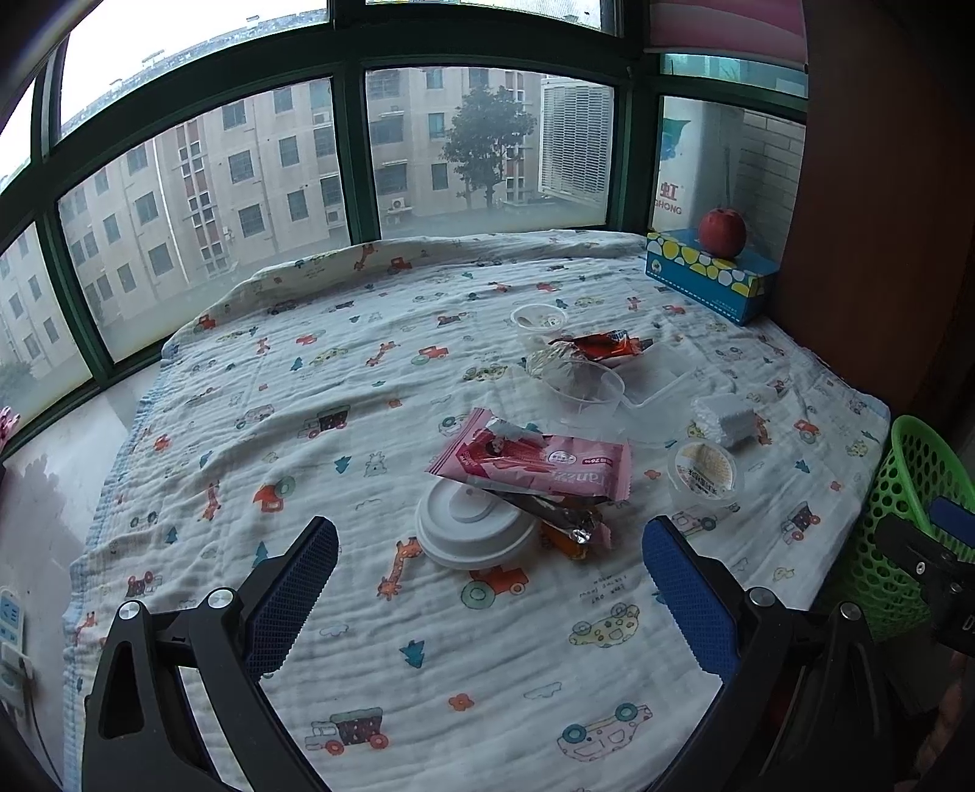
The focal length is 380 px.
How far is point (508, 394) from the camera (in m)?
0.380
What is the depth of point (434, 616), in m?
0.217
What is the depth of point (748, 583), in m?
0.204
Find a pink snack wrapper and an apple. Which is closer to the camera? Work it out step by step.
Pink snack wrapper: pixel (492, 455), depth ~ 26.1 cm
Apple: pixel (723, 232), depth ~ 45.4 cm
Compare the depths: 26.1 < 45.4
Answer: pink snack wrapper
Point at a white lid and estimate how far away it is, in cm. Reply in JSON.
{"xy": [465, 526], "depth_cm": 24.1}
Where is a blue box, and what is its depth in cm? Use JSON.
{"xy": [736, 290], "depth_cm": 46.0}
